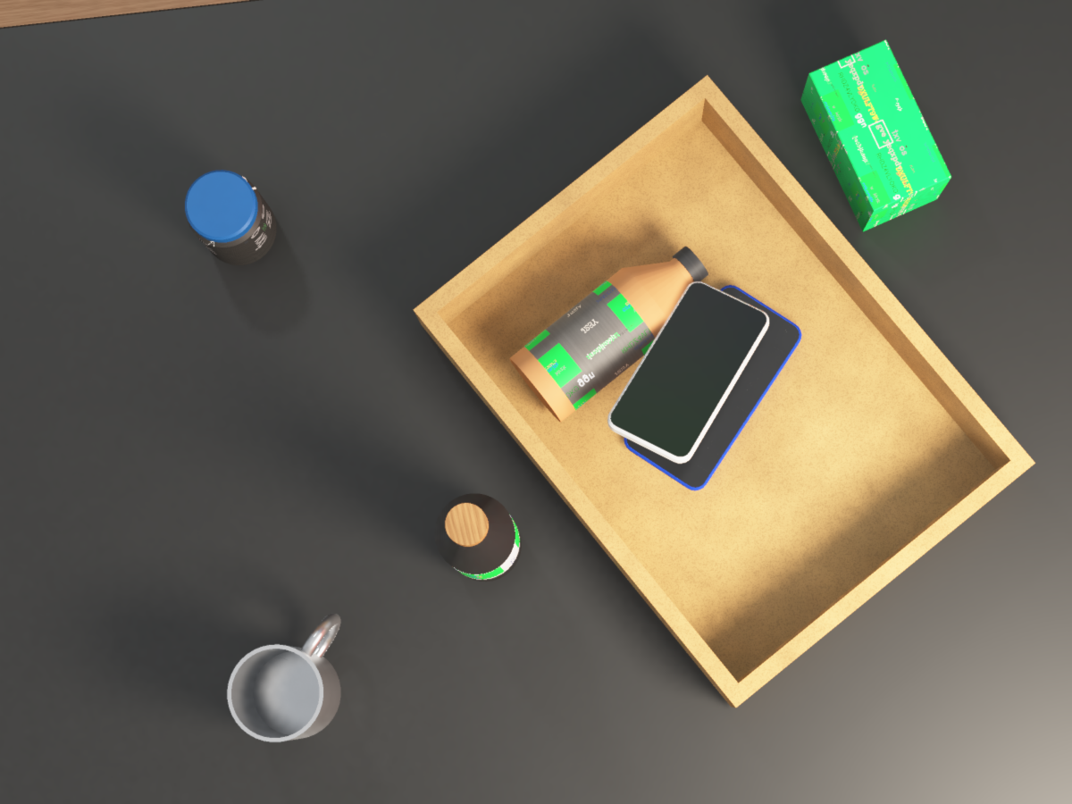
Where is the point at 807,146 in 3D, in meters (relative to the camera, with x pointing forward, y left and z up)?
(1.862, -0.224, 0.212)

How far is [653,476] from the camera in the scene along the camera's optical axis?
182.8 centimetres

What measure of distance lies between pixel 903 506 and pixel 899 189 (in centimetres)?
25.6

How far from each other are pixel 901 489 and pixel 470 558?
1.248ft

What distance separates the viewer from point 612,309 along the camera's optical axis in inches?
70.12

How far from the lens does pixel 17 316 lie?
73.48 inches

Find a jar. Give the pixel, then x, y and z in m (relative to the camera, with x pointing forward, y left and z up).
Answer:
[230,217], at (1.766, 0.239, 0.145)

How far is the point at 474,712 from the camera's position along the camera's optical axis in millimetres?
1812

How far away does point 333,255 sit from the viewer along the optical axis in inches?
73.38

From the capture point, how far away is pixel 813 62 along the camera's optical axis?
1870mm

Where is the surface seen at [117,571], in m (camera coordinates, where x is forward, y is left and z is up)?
(1.837, 0.341, -0.138)

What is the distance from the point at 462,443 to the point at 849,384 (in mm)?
319

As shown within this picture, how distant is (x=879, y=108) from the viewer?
177.9 centimetres

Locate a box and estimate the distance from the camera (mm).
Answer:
[875, 135], 1776 mm

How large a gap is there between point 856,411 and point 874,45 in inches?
11.57

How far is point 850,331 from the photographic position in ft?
6.03
